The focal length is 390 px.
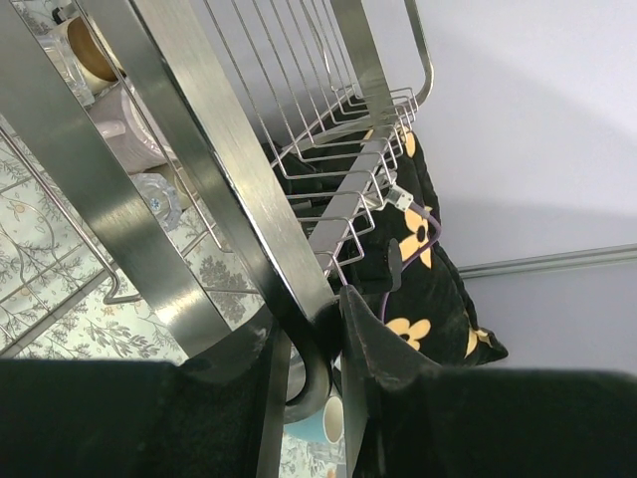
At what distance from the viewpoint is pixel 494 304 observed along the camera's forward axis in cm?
101.1

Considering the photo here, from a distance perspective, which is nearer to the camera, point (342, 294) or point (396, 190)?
point (342, 294)

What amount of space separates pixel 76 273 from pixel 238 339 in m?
0.45

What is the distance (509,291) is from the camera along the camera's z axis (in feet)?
3.32

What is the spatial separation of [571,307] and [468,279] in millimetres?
258

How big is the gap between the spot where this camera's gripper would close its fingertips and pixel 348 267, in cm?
36.7

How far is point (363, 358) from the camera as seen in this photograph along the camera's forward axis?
3.11 inches

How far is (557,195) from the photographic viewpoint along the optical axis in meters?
0.82

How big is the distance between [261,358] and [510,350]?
3.264ft

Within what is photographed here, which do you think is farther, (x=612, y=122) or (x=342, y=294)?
(x=612, y=122)

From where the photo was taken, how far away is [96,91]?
423 millimetres

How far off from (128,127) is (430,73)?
33.1 centimetres

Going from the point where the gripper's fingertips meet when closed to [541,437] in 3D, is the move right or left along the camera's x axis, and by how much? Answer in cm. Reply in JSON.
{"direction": "right", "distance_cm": 2.1}

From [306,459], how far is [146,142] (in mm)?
693

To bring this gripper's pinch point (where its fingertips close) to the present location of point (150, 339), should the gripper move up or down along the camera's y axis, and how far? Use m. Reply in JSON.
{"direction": "down", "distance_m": 0.111}

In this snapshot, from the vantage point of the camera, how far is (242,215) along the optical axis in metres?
0.09

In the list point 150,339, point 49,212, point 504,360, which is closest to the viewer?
point 49,212

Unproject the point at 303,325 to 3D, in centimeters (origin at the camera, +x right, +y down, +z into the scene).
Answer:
(-0.5, 2.3, 11.3)

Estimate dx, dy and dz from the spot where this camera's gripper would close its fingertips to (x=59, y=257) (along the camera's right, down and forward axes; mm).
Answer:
(-298, -4, 293)

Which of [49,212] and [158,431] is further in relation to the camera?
[49,212]

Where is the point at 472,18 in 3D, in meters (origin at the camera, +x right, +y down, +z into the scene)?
(0.223, -0.333, 0.564)

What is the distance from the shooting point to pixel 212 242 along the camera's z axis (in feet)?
2.18

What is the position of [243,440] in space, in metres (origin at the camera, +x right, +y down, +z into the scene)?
(-0.012, 0.031, 0.061)

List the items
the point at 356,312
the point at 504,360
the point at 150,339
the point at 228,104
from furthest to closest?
1. the point at 504,360
2. the point at 150,339
3. the point at 356,312
4. the point at 228,104

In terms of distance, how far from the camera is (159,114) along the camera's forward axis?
0.08 metres

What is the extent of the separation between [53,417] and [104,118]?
467mm

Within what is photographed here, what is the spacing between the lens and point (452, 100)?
2.225 ft
